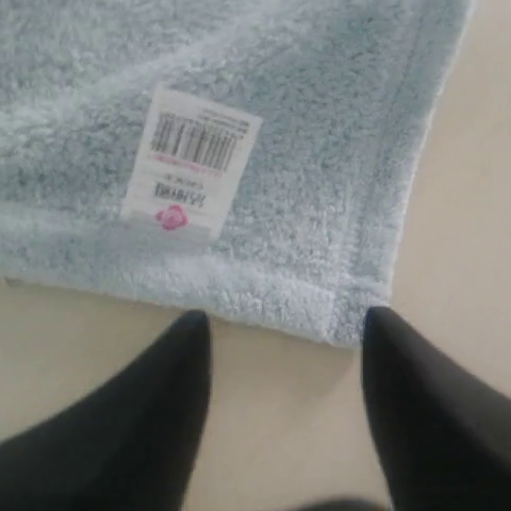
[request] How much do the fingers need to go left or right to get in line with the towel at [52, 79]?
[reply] 7.0 cm to the left.
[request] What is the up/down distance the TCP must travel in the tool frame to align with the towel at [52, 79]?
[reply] 5.9 cm up.
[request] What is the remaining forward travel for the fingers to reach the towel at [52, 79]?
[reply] 6.1 cm.
